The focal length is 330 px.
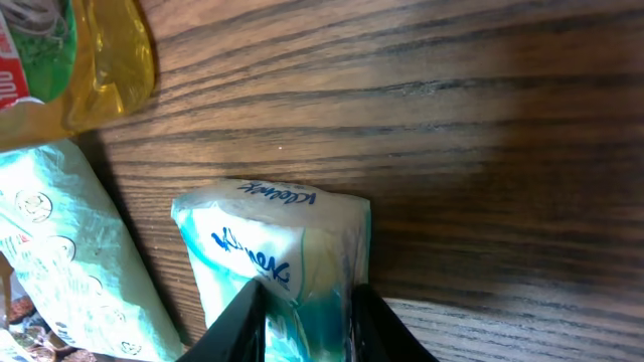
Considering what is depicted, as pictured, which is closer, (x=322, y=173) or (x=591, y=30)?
(x=591, y=30)

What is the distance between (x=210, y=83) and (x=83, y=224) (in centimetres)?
8.1

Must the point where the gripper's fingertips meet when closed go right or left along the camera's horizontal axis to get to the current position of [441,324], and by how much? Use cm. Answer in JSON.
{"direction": "right", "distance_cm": 3.5}

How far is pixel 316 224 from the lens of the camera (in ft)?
0.270

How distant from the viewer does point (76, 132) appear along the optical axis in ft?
0.331

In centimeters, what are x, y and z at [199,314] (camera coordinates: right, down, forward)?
(-5.4, 6.2, 14.8)

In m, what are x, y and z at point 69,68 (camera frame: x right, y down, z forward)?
(-0.065, -0.029, 0.084)

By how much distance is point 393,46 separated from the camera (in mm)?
73

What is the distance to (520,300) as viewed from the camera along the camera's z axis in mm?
80

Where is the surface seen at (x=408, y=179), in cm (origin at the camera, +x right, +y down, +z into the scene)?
(2.3, 0.0, 8.3)

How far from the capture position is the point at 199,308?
0.480 feet

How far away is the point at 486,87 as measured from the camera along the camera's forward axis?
0.068 metres

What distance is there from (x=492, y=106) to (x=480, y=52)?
0.037 feet

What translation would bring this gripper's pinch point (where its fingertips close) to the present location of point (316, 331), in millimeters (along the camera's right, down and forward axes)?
(0, 4, -11)

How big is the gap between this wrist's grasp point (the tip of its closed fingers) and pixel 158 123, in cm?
8.2

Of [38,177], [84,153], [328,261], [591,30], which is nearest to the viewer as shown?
[591,30]

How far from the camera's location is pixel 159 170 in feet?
0.411

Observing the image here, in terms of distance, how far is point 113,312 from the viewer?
0.451 feet

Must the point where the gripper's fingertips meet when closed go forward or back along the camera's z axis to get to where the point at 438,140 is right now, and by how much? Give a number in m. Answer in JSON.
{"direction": "back", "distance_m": 0.019}

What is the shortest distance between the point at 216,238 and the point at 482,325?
0.256 feet

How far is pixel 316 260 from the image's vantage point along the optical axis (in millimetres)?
81

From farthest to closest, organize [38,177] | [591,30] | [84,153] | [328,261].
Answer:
[84,153] > [38,177] > [328,261] > [591,30]

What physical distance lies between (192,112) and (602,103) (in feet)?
0.347

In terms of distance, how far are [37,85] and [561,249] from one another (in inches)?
5.09

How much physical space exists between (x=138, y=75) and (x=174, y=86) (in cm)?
1.1

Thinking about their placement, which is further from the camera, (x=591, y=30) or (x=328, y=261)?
(x=328, y=261)

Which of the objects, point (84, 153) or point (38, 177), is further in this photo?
point (84, 153)
